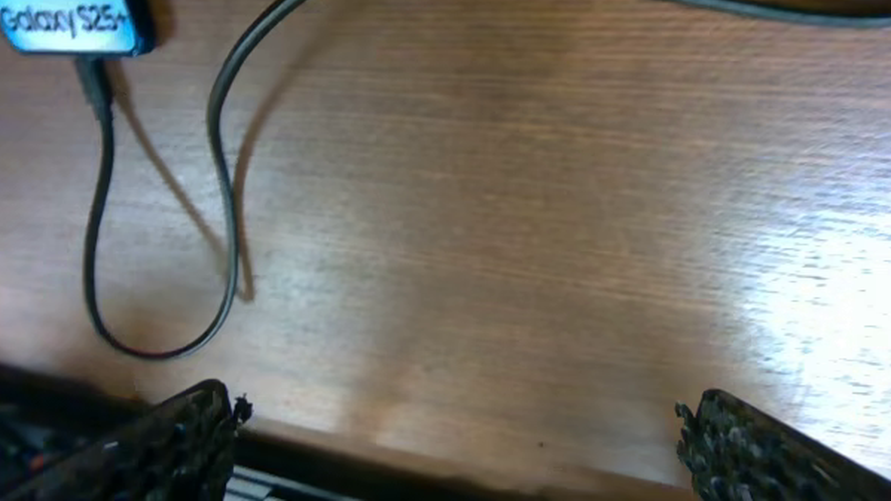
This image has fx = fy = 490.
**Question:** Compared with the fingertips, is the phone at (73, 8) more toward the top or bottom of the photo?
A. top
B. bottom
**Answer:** A.

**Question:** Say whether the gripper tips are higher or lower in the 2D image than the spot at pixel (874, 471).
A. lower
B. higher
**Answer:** B.

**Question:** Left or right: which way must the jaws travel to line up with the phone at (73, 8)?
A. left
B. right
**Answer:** A.

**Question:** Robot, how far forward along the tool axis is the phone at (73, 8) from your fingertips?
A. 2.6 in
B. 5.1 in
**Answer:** B.

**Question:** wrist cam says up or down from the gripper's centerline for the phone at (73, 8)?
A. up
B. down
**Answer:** A.

